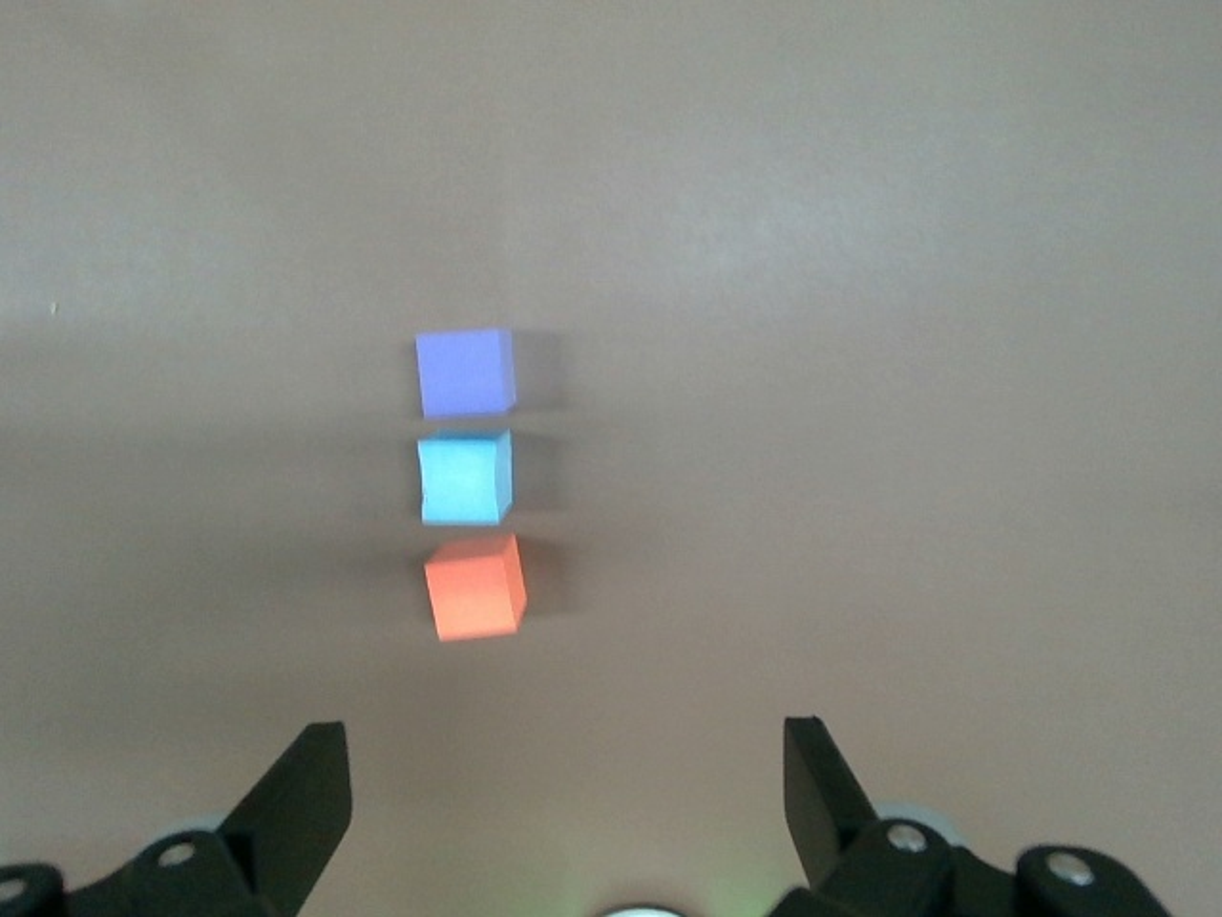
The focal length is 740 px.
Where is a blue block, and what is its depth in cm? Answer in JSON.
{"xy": [464, 363], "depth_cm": 52.3}
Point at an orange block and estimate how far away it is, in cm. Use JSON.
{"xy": [478, 591], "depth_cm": 56.7}
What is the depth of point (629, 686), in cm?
65.0
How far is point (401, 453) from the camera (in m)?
0.613
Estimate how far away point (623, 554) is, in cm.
62.5
